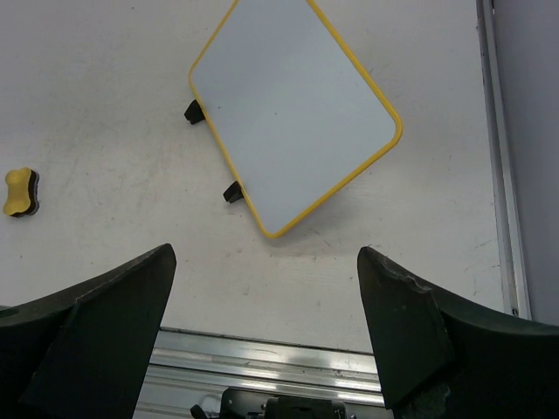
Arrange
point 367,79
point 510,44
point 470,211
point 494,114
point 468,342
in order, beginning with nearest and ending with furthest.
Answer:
1. point 468,342
2. point 367,79
3. point 470,211
4. point 494,114
5. point 510,44

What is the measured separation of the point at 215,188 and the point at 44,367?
42.3 centimetres

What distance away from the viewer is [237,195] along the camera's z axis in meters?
0.457

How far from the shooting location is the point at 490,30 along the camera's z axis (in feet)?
1.763

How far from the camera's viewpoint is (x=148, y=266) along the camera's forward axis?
0.402ft

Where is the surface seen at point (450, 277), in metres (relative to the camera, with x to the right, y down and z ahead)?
(0.210, 0.077, 0.419)

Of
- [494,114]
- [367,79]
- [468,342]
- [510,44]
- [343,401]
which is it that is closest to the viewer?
[468,342]

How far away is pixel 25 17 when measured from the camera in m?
0.625

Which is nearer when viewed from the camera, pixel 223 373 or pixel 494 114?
pixel 223 373

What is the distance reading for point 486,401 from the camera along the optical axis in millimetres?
63

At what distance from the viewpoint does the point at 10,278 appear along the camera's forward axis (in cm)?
46.8

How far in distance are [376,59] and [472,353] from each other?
551 mm

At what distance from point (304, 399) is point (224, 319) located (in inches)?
6.49

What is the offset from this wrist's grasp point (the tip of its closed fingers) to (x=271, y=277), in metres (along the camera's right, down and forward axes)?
(-0.005, 0.063, 0.289)

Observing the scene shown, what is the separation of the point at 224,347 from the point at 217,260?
10.9 cm

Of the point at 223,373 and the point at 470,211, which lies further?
the point at 470,211

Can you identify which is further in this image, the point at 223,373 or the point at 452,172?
the point at 452,172

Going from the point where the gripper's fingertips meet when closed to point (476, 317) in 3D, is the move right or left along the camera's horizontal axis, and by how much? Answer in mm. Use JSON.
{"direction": "right", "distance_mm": 50}

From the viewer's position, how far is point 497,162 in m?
0.466

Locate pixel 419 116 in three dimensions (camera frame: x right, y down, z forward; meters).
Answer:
(0.203, -0.142, 0.493)

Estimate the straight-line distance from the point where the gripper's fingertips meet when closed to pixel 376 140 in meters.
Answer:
0.227

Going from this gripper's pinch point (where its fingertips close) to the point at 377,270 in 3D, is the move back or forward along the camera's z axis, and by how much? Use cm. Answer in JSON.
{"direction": "back", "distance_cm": 2.8}

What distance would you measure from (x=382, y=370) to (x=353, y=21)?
0.584 meters

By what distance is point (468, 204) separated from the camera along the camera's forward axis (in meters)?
0.446

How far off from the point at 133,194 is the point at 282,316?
0.275 meters

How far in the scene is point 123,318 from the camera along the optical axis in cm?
10.3

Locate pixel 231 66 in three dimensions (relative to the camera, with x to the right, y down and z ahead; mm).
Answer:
(-64, -199, 458)
